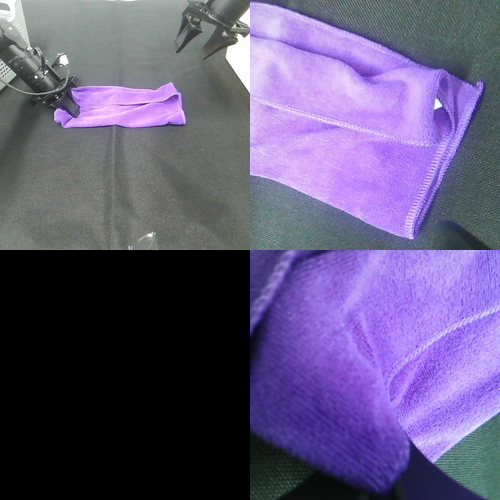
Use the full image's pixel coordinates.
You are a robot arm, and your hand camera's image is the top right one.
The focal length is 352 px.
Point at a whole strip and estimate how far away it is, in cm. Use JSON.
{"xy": [322, 134], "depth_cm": 27.5}
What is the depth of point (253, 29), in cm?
29.7
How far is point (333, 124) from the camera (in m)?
0.268
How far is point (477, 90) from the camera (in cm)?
24.3
